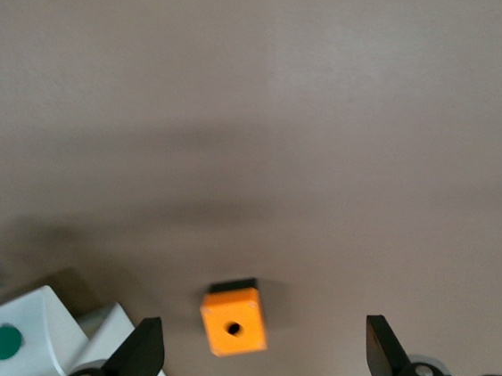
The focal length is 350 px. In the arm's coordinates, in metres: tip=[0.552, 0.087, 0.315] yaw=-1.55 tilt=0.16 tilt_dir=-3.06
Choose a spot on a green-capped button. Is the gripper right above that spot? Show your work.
Green-capped button: pixel (14, 341)
Going straight down, the gripper lands at: (274, 177)
Gap right in the picture ≈ -0.306 m
Gap up in the picture ≈ -0.167 m
Picture right, in the arm's axes = (cos(yaw), sin(yaw)) = (cos(-1.55), sin(-1.55)) = (0.021, -1.000)
Picture up, in the arm's axes = (-sin(yaw), cos(yaw)) = (1.000, 0.021)
Move = gap right × picture right + gap up × picture up = -0.306 × (0.021, -1.000) + (-0.167) × (1.000, 0.021) = (-0.173, 0.302) m
Goal = tip + move = (0.552, 0.087) + (-0.173, 0.302) = (0.379, 0.389) m
Length of the move = √((-0.173)² + 0.302²) = 0.348 m
Lined up (within 0.02 m)? 0.348 ≥ 0.02, so no
